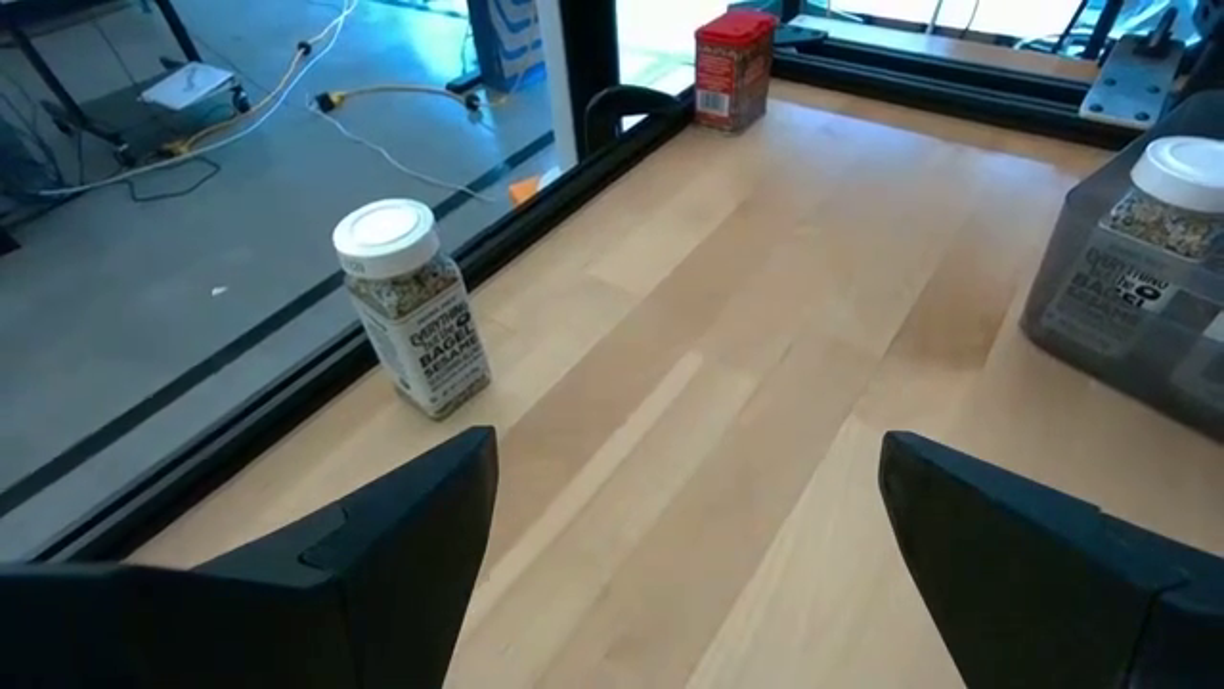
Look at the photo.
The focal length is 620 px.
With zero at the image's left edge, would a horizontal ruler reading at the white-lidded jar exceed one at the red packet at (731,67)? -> no
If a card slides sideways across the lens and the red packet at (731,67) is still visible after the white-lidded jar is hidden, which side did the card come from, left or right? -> left
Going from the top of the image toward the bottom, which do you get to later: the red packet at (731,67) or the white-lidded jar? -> the white-lidded jar
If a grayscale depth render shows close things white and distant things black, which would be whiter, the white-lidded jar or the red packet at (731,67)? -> the white-lidded jar
